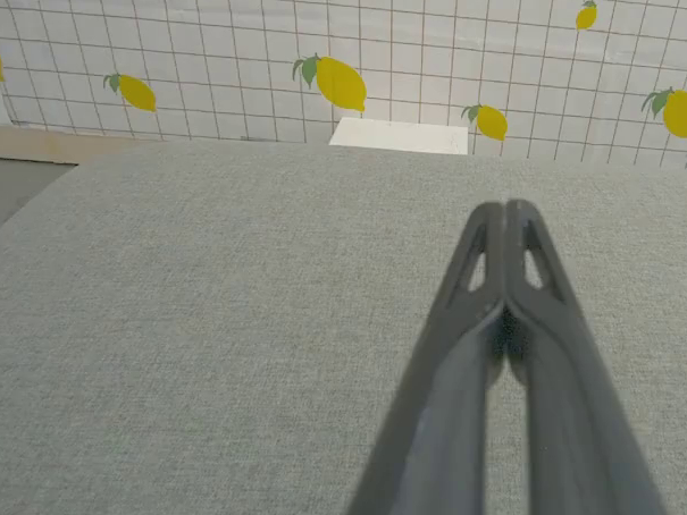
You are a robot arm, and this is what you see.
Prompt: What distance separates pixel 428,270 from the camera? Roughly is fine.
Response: 318 millimetres

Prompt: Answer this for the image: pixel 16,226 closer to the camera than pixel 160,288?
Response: no

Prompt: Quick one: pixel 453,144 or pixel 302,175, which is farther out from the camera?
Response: pixel 453,144

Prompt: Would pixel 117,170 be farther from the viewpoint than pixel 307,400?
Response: yes

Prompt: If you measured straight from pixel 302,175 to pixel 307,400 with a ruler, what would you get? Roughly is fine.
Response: 199 millimetres

